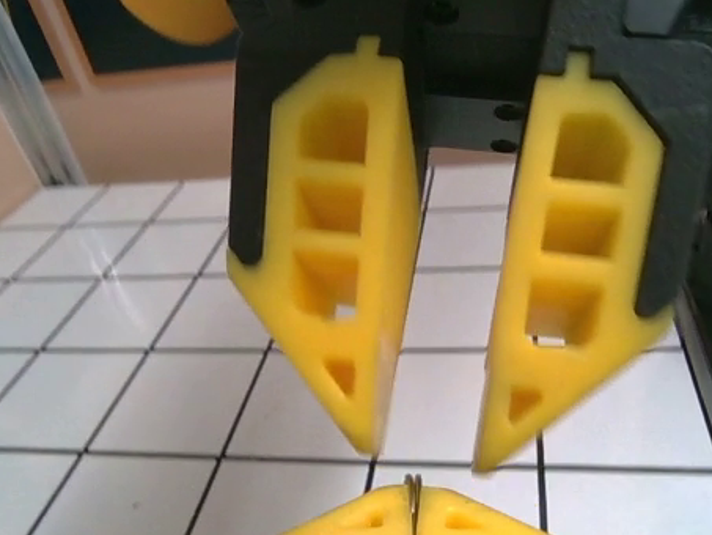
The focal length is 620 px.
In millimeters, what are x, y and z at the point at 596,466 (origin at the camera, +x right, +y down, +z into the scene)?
(138, 114, 342)

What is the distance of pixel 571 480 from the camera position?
1.106 ft

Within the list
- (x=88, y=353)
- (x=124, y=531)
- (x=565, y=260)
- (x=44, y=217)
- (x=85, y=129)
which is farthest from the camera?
(x=85, y=129)

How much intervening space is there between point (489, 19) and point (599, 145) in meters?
0.033

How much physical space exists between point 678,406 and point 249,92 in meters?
0.360

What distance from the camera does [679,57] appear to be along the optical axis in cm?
8.7

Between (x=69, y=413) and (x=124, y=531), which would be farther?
(x=69, y=413)

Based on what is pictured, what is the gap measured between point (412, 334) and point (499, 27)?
1.196 feet

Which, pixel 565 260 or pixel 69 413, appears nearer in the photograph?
pixel 565 260

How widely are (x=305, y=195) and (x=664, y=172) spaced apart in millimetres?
55

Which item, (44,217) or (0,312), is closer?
(0,312)

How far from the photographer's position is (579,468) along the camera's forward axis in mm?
343

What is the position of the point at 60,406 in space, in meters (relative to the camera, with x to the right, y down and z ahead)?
(-0.216, 0.102, 0.467)

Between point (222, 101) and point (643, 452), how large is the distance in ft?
2.054

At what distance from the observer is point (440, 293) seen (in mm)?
499

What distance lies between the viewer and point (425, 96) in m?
0.135

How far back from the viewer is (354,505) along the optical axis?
0.083 m

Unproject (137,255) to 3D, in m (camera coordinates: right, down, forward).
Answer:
(-0.214, -0.011, 0.632)

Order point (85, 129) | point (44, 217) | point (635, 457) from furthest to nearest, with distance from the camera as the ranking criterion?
point (85, 129)
point (44, 217)
point (635, 457)

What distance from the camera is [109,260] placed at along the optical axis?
24.90 inches

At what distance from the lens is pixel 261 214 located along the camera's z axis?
9.9 centimetres

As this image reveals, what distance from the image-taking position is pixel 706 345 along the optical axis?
39.7 cm

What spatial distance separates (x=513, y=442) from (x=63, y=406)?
44.9cm
